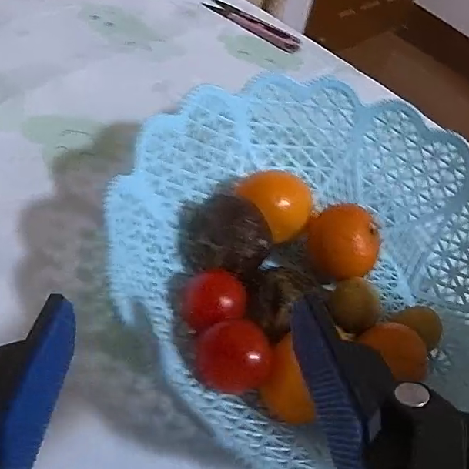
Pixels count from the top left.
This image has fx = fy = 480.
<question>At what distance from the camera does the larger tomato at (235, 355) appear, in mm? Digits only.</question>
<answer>158</answer>
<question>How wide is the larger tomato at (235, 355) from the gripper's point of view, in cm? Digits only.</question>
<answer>2.8</answer>
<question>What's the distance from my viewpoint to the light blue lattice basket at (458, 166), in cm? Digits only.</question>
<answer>23.7</answer>
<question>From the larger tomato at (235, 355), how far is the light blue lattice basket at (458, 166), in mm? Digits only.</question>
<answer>174</answer>
